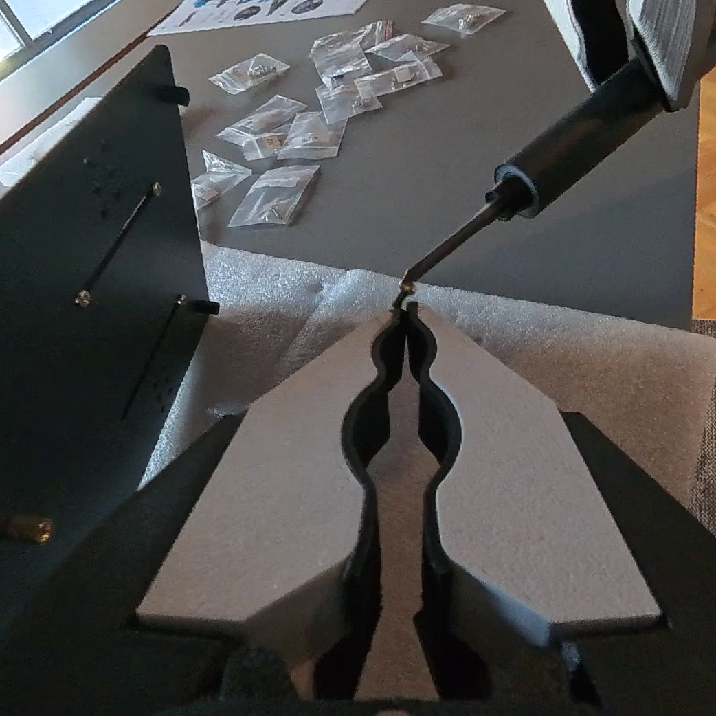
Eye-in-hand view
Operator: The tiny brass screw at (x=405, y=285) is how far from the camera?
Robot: 15.4 centimeters
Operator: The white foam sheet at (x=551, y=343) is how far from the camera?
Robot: 21.7 centimeters
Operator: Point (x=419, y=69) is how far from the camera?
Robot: 41.8 centimeters
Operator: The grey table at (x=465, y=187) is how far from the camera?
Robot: 30.8 centimeters
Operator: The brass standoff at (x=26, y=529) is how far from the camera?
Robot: 14.6 centimeters
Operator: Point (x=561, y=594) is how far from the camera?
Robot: 6.4 centimeters
